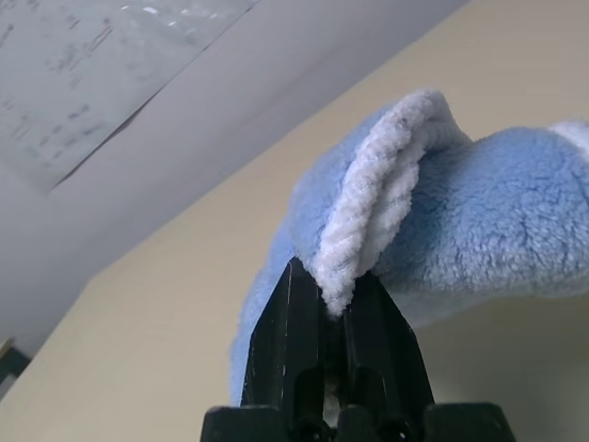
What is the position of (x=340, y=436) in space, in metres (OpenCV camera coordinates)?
(0.007, 0.033, 0.065)

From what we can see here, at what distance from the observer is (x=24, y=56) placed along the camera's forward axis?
0.984 metres

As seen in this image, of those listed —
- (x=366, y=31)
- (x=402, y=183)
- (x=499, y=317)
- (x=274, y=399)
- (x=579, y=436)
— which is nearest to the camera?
(x=274, y=399)

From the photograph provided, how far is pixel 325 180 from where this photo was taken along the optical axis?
0.121 m

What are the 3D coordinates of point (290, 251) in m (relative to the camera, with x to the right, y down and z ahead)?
(-0.001, 0.009, 0.130)

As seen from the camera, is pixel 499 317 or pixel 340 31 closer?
pixel 499 317

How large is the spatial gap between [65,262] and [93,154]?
0.406 m

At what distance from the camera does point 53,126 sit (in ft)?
3.498

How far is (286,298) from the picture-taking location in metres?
0.102

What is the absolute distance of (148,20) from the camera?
936 mm

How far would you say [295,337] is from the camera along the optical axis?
0.088m

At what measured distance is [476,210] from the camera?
4.33 inches

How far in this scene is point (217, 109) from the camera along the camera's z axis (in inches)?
40.43

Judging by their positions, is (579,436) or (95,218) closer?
(579,436)

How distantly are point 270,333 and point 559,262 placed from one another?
0.229 feet

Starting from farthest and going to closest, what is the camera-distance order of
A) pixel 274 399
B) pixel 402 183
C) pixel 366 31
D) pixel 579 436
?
pixel 366 31 > pixel 579 436 > pixel 402 183 > pixel 274 399

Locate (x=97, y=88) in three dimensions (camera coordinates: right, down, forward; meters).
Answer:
(-0.481, -0.324, 1.013)

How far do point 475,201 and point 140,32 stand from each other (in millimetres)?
1020

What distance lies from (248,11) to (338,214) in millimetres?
935

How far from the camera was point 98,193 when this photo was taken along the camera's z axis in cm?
115.9

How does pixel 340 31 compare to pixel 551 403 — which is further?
pixel 340 31

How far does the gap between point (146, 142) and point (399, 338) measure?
3.577ft
